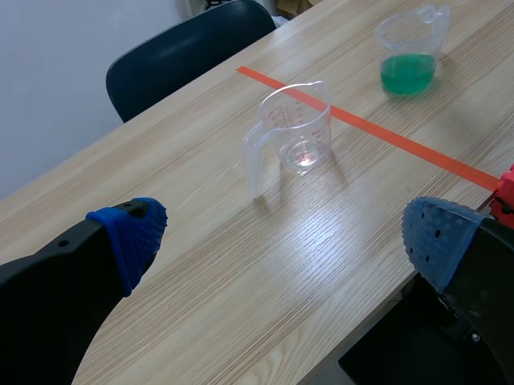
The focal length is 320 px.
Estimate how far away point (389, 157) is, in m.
0.406
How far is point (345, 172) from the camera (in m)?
0.411
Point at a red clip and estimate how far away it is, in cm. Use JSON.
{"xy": [502, 204], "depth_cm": 32.2}
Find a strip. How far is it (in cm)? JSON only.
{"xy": [422, 151], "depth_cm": 39.7}
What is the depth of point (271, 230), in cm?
38.5
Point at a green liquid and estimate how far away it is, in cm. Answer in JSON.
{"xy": [405, 74], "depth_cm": 45.0}
